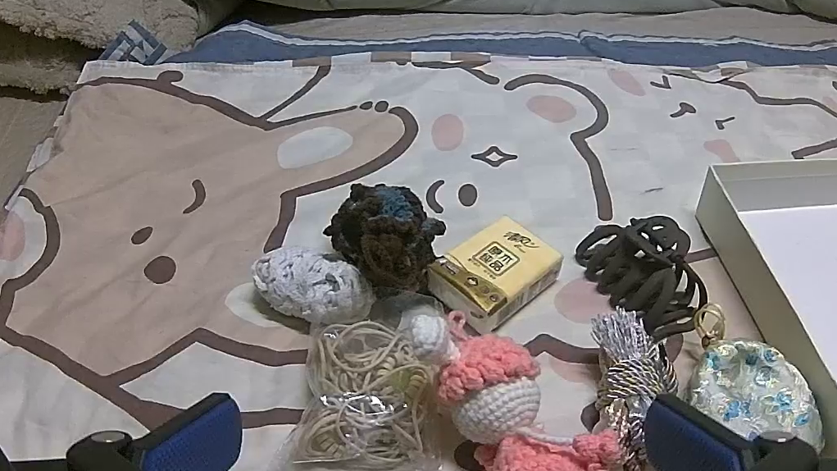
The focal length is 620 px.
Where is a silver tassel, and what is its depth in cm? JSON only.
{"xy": [625, 372], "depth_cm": 32.1}
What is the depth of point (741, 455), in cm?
9.7
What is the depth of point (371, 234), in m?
0.36
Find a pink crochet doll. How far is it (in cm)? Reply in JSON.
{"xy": [502, 397], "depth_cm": 28.9}
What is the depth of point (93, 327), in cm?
36.8
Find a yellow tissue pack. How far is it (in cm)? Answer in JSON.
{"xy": [498, 270], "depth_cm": 38.0}
